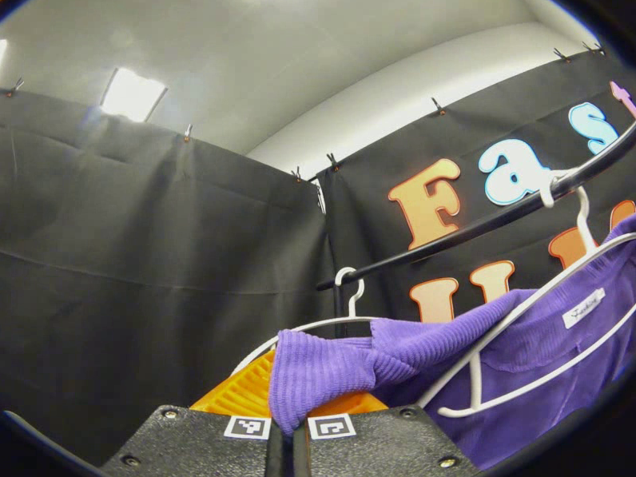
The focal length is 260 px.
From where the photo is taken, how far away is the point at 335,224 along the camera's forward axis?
1.07m

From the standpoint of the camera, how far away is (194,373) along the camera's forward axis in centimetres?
49.9

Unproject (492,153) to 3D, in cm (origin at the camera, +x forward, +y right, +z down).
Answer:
(65.7, 58.8, -30.3)

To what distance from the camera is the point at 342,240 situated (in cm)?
102.2

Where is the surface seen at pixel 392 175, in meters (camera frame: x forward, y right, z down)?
(0.938, 0.295, -0.273)

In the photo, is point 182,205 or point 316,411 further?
point 182,205

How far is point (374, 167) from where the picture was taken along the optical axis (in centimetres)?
101.6

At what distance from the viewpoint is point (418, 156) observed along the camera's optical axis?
871 millimetres

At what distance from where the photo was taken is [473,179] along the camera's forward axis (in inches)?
27.53

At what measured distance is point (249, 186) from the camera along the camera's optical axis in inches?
36.94

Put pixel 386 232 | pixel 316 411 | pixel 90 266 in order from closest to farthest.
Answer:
pixel 316 411
pixel 90 266
pixel 386 232

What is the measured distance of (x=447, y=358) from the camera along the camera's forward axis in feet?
0.38

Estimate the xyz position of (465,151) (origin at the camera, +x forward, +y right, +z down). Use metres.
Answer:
(0.735, 0.522, -0.329)

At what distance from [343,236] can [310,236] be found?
0.13 metres

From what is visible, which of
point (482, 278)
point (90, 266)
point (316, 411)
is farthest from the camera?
point (482, 278)

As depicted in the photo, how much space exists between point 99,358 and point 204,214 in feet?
1.89

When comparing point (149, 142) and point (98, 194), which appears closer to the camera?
point (98, 194)

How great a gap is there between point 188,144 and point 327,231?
0.71 metres

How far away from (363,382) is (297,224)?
36.91 inches

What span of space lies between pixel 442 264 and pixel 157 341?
835 mm

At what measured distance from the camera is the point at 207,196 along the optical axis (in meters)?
0.78

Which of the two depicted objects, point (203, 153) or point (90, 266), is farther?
point (203, 153)

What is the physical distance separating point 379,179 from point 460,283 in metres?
0.55
